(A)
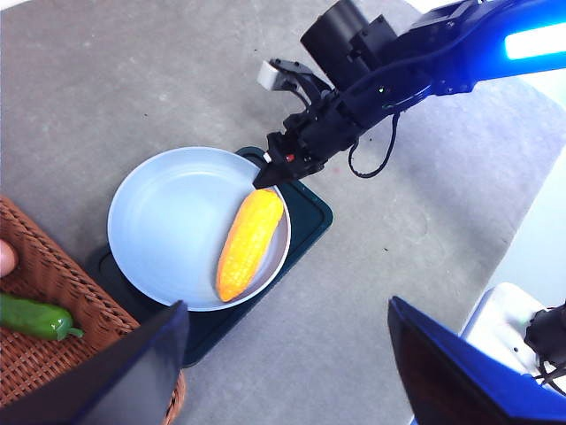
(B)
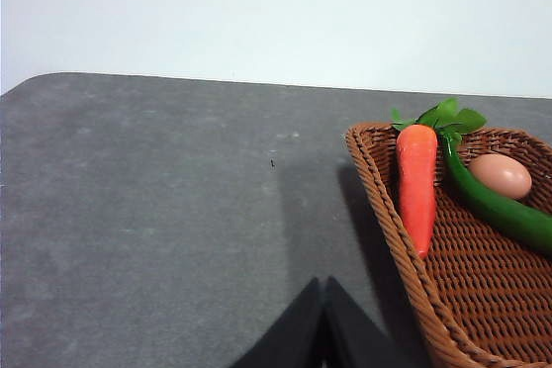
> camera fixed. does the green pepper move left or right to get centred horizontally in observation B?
Left
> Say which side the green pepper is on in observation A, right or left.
Left
